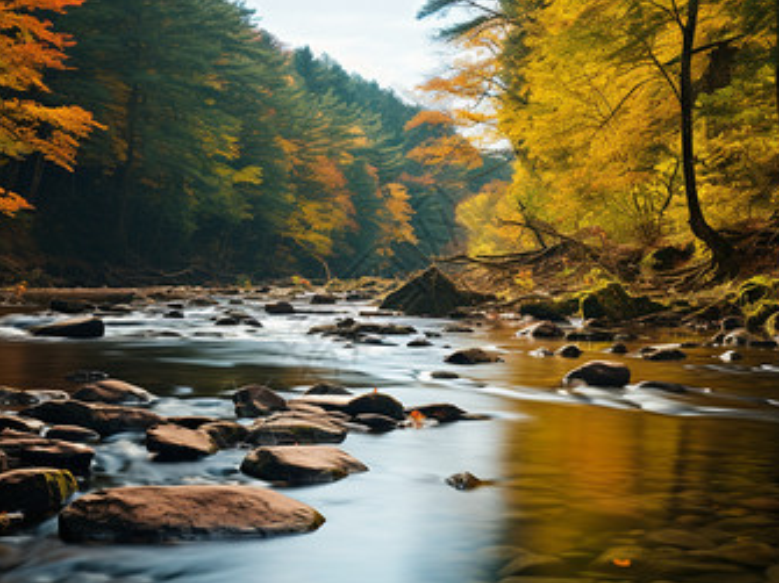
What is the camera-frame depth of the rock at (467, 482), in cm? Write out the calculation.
Edges: (444, 482), (489, 482)
Actual size across the line of sight ≈ 20.7 cm
Apparent size = 489 − 444 = 45 px
Focal length ≈ 830 px
Distance from the camera = focal length × actual size / apparent size = 830 × 20.7 / 45 = 381.8 cm
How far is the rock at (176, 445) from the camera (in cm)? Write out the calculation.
Edges: (145, 444), (217, 445)
Actual size across the line of sight ≈ 36.0 cm
Apparent size = √((217 − 145)² + (445 − 444)²) = 72 px
Distance from the camera = focal length × actual size / apparent size = 830 × 36.0 / 72 = 415.0 cm
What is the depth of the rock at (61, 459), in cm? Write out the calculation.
Edges: (21, 449), (93, 463)
Actual size across the line of sight ≈ 33.5 cm
Apparent size = √((93 − 21)² + (463 − 449)²) = 73 px
Distance from the camera = focal length × actual size / apparent size = 830 × 33.5 / 73 = 380.9 cm
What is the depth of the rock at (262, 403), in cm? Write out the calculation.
Edges: (234, 412), (286, 400)
Actual size across the line of sight ≈ 34.9 cm
Apparent size = √((286 − 234)² + (412 − 400)²) = 53 px
Distance from the camera = focal length × actual size / apparent size = 830 × 34.9 / 53 = 546.5 cm
